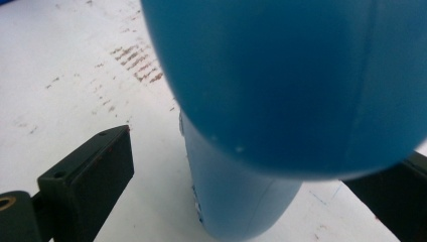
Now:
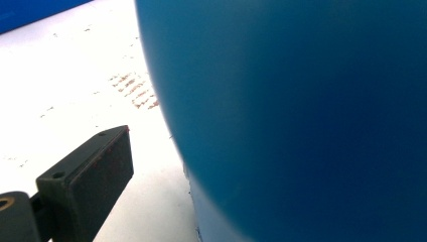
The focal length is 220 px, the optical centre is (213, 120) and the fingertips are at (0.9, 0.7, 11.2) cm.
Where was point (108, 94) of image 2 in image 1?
[111, 67]
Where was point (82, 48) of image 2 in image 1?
[84, 21]
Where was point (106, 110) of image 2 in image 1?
[109, 82]
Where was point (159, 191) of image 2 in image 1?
[159, 159]
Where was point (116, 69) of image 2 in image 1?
[118, 42]
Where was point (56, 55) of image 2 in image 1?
[59, 27]
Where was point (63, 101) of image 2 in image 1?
[68, 72]
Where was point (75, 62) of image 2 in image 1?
[78, 34]
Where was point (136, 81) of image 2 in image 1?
[138, 54]
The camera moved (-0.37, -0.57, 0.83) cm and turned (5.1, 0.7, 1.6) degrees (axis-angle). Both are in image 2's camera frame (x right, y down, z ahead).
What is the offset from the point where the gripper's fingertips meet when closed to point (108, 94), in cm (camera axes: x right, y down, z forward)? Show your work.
In image 1: (111, 67)
Lens distortion: small
Corrected for the turn = (111, 67) rotated by (-5.1, -0.7, -1.6) degrees = (108, 90)
Parallax in y = 90 - 94 = -4 px, too small to triangulate
Depth: about 22.9 cm
Right of the camera = (x - centre x) * depth / focal length = (108 - 213) * 22.9 / 220 = -10.9 cm
Down from the camera = (y - centre y) * depth / focal length = (94 - 120) * 22.9 / 220 = -2.7 cm
Offset = (right, down, depth) - fingertips = (-10.9, -2.7, 22.9) - (0.9, 0.7, 11.2) = (-11.8, -3.4, 11.7) cm
Between the fingers? no
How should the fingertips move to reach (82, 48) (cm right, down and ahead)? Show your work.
In image 1: (84, 21)
Lens distortion: small
Corrected for the turn = (84, 21) rotated by (-5.1, -0.7, -1.6) degrees = (82, 47)
Parallax in y = 47 - 48 = -1 px, too small to triangulate
Depth: about 27.8 cm
Right of the camera: about -16.8 cm
Down from the camera: about -9.2 cm
Offset = (right, down, depth) - fingertips = (-16.8, -9.2, 27.8) - (0.9, 0.7, 11.2) = (-17.7, -9.9, 16.6) cm
Between the fingers? no
